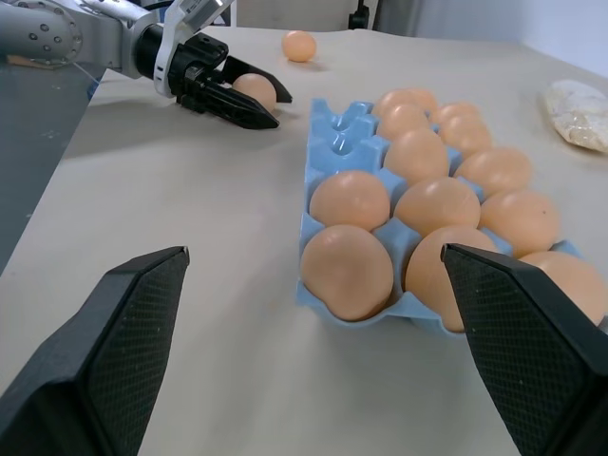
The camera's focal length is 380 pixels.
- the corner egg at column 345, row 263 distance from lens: 158 millimetres
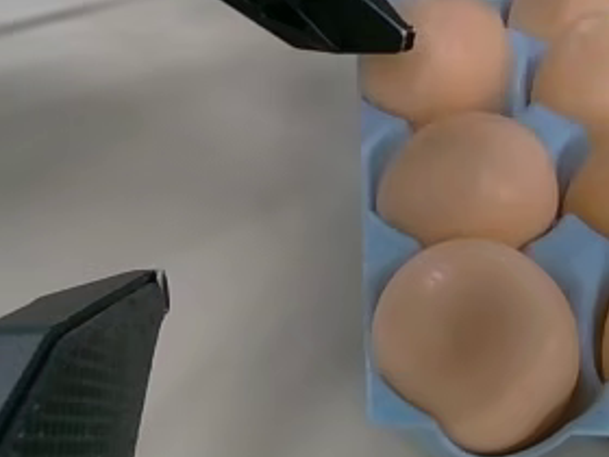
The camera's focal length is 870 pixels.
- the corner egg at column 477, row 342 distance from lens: 161 millimetres
